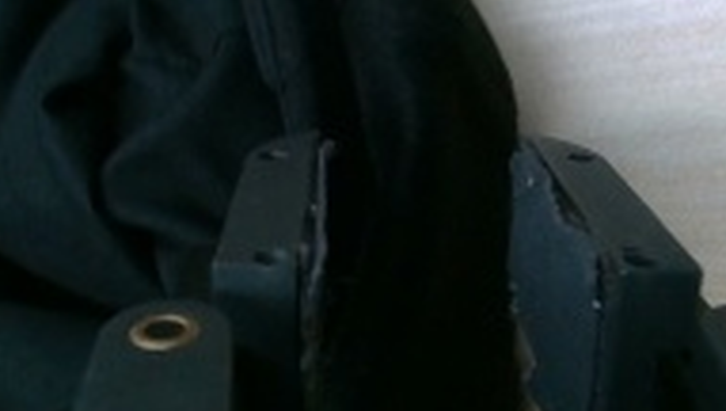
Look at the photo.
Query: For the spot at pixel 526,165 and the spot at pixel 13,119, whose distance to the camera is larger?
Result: spot at pixel 13,119
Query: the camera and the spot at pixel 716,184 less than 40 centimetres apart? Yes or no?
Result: yes
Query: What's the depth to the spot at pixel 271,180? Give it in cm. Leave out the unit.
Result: 9
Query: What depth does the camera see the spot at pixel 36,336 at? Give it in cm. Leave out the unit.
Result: 15
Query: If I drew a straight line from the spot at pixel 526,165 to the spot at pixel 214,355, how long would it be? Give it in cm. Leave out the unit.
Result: 5
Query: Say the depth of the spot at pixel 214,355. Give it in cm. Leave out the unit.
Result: 7
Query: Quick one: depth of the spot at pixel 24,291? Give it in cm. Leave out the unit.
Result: 17
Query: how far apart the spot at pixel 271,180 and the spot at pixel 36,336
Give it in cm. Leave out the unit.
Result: 9
